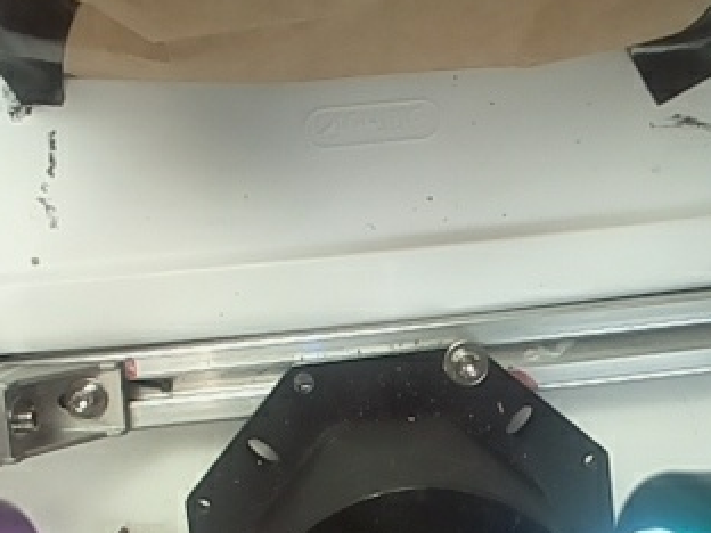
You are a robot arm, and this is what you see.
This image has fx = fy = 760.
How far off is the white tray at pixel <368, 190> from whoever took this picture?
A) 542mm
B) 1064mm
C) 276mm
=> C
What's the z-distance of the point at <386, 144> from the camera?
A) 278mm
B) 530mm
=> A
camera to the point at <552, 121> distance pls
A) 282mm
B) 58mm
C) 619mm
D) 128mm
=> A
Camera-to-point at <83, 310> range?
A) 1260mm
B) 582mm
C) 124mm
D) 269mm
=> D
What's the straight distance from the point at <295, 149> over to the white tray at pixel <368, 190>?
=> 31mm.
How far does the point at <552, 121> sit from the point at <83, 310>?
A) 186mm
B) 102mm
=> A
Compute the norm of the vector from the point at <160, 183> to the point at <242, 215>.
A) 113mm
B) 60mm
C) 17mm
D) 32mm
=> D
